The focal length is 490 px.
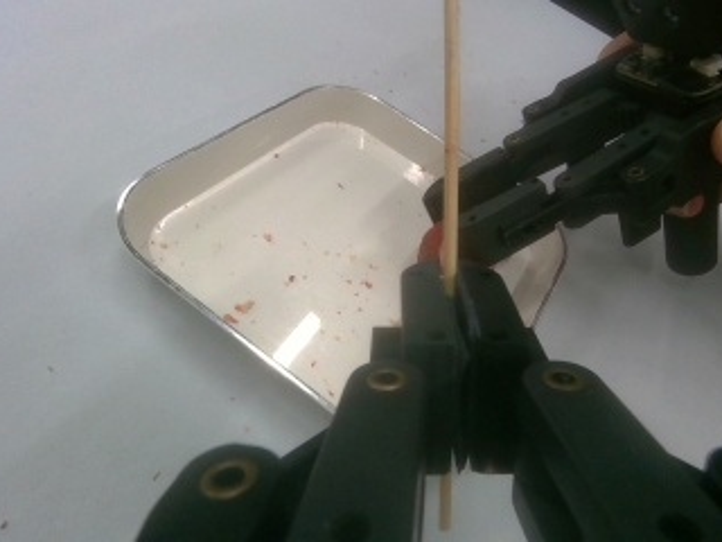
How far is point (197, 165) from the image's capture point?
0.20m

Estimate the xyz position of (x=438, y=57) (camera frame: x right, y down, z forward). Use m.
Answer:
(0.056, -0.151, 0.344)

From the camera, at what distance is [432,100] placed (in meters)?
0.31

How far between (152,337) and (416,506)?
14.2 cm

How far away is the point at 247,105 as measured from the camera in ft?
0.84

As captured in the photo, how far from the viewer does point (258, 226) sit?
206 millimetres

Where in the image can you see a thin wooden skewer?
(452, 136)

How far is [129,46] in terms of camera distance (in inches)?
10.26

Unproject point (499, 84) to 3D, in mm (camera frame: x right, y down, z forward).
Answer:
(101, -135, 346)

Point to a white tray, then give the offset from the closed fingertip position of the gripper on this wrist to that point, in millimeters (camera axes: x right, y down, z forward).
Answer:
(215,141), offset (-78, -61, 95)

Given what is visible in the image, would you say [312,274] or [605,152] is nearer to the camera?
[605,152]

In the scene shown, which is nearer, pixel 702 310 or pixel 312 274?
pixel 312 274

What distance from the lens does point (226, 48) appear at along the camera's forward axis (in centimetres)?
28.2

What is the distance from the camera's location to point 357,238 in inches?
8.52

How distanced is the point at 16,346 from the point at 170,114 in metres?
0.13

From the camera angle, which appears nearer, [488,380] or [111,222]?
[488,380]

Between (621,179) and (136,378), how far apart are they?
173mm

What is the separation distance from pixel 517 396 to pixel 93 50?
26.9 centimetres

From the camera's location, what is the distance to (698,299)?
0.26 meters
